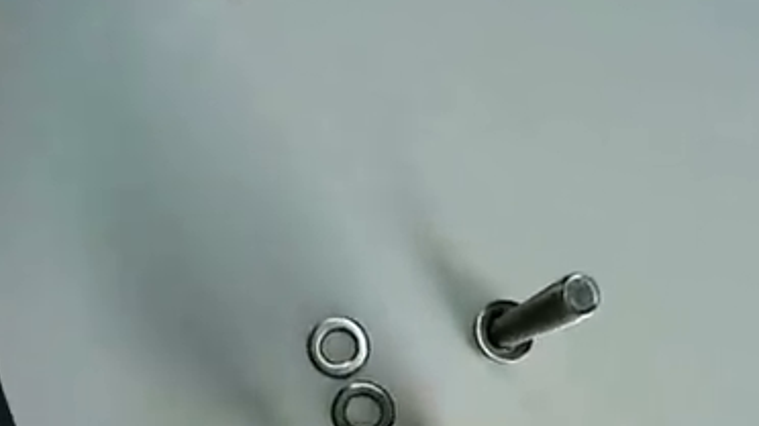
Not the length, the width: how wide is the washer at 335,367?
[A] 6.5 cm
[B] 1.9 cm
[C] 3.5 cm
[B] 1.9 cm
